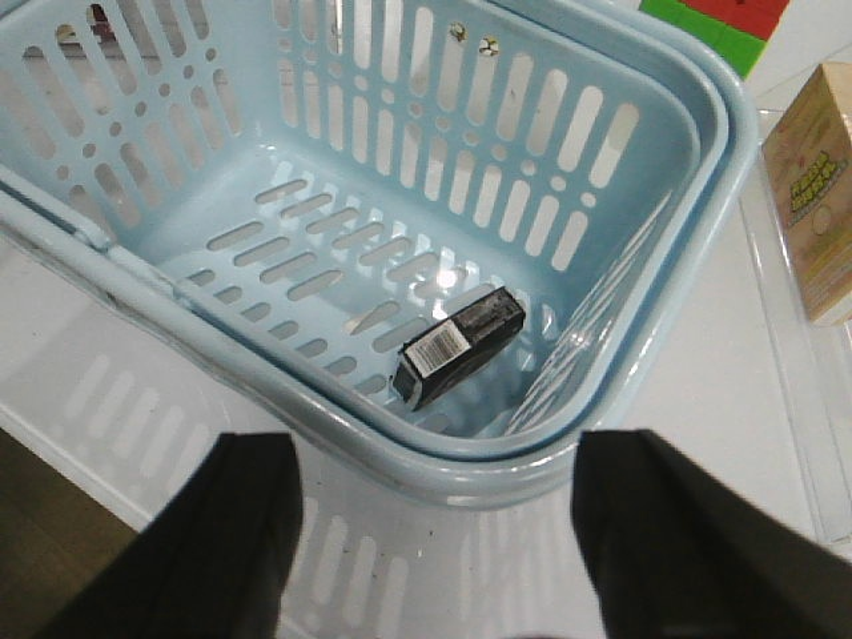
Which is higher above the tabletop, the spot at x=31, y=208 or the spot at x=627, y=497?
the spot at x=627, y=497
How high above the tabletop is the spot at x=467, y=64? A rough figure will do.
0.14 metres
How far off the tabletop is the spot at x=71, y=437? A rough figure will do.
0.00 metres
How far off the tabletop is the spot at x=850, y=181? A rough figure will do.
0.08 metres
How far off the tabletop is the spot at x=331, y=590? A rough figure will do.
0.00 metres
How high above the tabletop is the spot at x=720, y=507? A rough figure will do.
0.28 metres
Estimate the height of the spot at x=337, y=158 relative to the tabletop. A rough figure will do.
0.02 metres
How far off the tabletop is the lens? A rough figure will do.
0.37 metres
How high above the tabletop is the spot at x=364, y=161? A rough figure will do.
0.03 metres
